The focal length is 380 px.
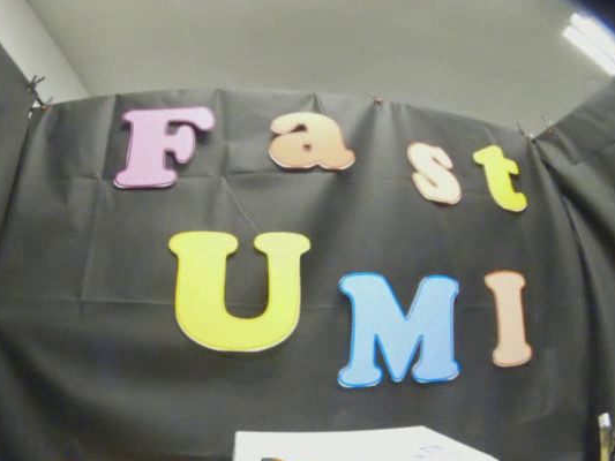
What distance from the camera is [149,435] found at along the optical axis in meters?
0.663

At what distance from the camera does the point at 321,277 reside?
95.1 cm

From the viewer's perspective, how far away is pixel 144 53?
212.3cm

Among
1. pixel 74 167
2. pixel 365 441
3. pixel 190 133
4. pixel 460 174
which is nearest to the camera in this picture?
pixel 365 441

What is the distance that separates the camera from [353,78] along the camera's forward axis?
250.8cm

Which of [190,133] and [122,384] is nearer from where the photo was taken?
[122,384]

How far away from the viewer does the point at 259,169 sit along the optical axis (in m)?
1.072

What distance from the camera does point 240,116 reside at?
1170mm

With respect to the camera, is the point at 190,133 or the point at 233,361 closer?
the point at 233,361

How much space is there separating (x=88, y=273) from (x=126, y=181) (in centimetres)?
34.0

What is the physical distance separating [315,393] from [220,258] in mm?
448

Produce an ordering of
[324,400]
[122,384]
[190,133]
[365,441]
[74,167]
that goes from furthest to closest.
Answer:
[190,133], [74,167], [324,400], [122,384], [365,441]

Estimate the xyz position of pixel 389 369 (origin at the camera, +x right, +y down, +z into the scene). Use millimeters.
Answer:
(236, 384, 891)

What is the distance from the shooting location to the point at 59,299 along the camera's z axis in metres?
0.732

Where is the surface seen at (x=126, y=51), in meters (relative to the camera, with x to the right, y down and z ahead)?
(-1.051, -1.478, 2.064)

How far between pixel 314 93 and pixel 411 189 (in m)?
0.514

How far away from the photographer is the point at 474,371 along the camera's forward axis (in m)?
0.944

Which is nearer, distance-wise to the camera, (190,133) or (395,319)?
(395,319)

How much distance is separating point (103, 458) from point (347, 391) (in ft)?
2.084

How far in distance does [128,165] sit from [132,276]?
41.2 cm

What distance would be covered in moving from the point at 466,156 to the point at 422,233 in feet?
1.592

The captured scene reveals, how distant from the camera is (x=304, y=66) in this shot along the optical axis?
7.932 ft

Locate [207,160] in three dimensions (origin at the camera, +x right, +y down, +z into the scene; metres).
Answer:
(-0.281, -0.240, 1.053)
